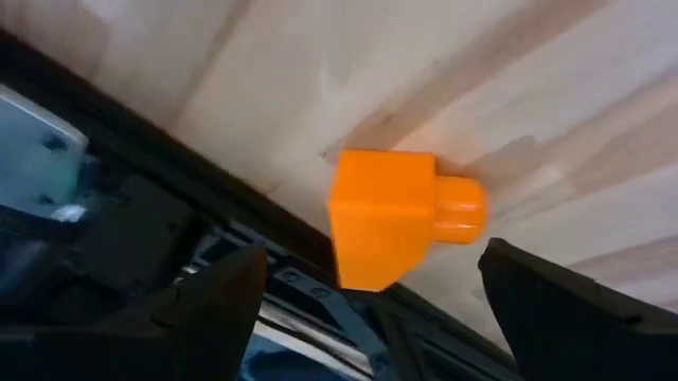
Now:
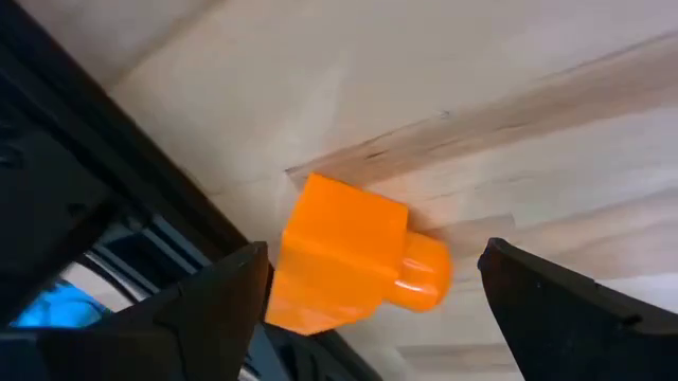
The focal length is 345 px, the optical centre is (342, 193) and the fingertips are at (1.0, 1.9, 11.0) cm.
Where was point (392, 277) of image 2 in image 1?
[432, 220]
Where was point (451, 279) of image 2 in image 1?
[489, 212]
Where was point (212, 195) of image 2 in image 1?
[268, 193]
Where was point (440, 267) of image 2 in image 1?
[475, 202]
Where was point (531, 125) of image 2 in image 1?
[515, 47]
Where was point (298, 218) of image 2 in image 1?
[338, 191]
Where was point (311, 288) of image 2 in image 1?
[367, 245]
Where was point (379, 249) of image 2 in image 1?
[411, 195]
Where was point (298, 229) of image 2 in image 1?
[340, 199]
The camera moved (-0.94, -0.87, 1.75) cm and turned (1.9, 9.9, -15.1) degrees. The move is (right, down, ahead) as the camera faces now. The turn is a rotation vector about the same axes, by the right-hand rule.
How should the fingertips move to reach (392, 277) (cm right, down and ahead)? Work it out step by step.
In image 1: (432, 220)
Lens distortion: small
Without the rotation = (432, 220) rotated by (-1.9, -9.9, 15.1) degrees = (360, 245)
Shift in x = 360 − 392 = -32 px
Pixels from centre = 360 − 342 = 18 px
Depth = (focal length × move right − pixels from centre × move ahead) ÷ shift = (345 × (-0.94) − 18 × 1.75) ÷ (-32) = (-324.3 − 31.5) ÷ (-32) = -355.8 ÷ (-32) = 11.1 cm
Right of the camera = (x − centre x) × depth ÷ focal length = (392 − 342) × 11.1 ÷ 345 = 1.6 cm
Down from the camera = (y − centre y) × depth ÷ focal length = (277 − 193) × 11.1 ÷ 345 = 2.7 cm
Offset = (right, down, depth) − fingertips = (1.6, 2.7, 11.1) − (1.0, 1.9, 11.0) = (0.6, 0.8, 0.1) cm
Would closing now pinch that exact spot? yes
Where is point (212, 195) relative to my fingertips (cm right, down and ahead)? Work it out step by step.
In image 1: (268, 193)
Lens distortion: small
Without the rotation = (268, 193) rotated by (-1.9, -9.9, 15.1) degrees = (205, 176)
Shift in y = 176 − 195 = -19 px
Pixels from centre = 176 − 193 = -17 px
Depth = (focal length × move down − pixels from centre × move ahead) ÷ shift = (345 × (-0.87) − (-17) × 1.75) ÷ (-19) = (-300.15 − (-29.75)) ÷ (-19) = -270.4 ÷ (-19) = 14.2 cm
Right of the camera = (x − centre x) × depth ÷ focal length = (212 − 342) × 14.2 ÷ 345 = -5.4 cm
Down from the camera = (y − centre y) × depth ÷ focal length = (195 − 193) × 14.2 ÷ 345 = 0.1 cm
Offset = (right, down, depth) − fingertips = (-5.4, 0.1, 14.2) − (1.0, 1.9, 11.0) = (-6.4, -1.8, 3.2) cm
Would closing now pinch that exact spot? no
